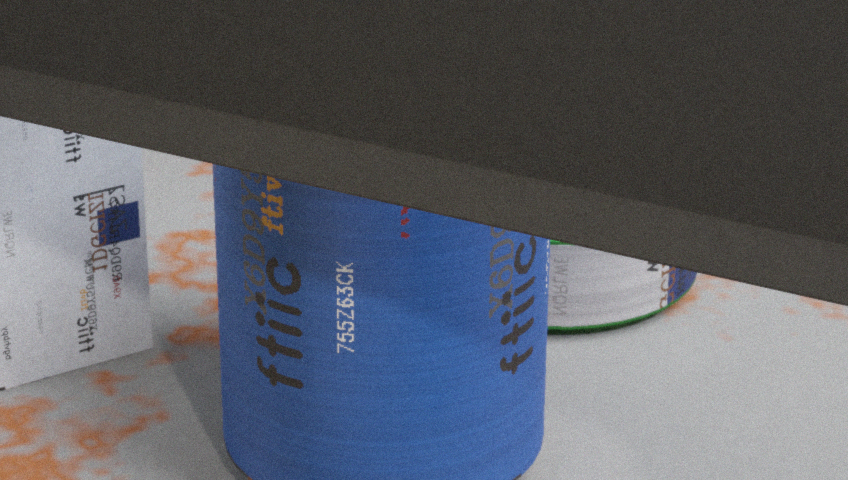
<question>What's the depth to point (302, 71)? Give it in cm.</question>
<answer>39.6</answer>
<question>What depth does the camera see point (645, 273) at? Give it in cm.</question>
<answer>60.9</answer>
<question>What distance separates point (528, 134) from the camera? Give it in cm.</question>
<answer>37.9</answer>
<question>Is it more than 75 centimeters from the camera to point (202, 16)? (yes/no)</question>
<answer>No</answer>
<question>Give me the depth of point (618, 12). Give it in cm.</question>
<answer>36.2</answer>
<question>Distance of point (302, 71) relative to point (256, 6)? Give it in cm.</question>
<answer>1.4</answer>
